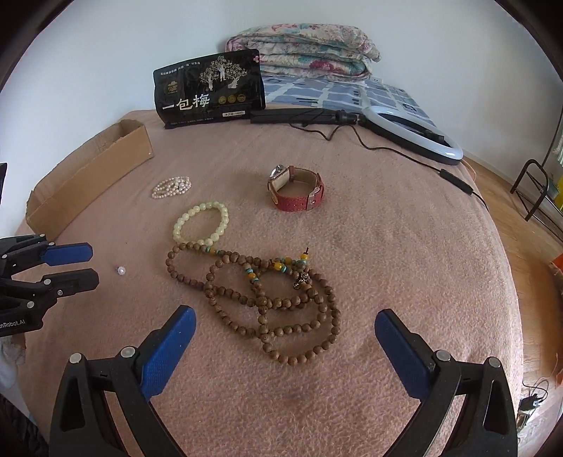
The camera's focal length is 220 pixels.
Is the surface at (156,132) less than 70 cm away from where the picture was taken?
yes
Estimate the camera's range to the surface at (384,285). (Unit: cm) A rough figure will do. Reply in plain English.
Around 16 cm.
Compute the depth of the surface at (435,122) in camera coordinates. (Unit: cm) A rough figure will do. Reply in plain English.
Approximately 106 cm.
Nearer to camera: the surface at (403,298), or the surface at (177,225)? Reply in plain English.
The surface at (403,298), by the look of it.
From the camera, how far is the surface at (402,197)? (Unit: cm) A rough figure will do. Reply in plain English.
That's 23 cm.
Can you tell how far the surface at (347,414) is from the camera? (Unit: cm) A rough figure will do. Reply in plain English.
Close to 10 cm.
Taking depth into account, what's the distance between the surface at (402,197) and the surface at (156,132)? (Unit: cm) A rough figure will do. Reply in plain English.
It's about 50 cm.
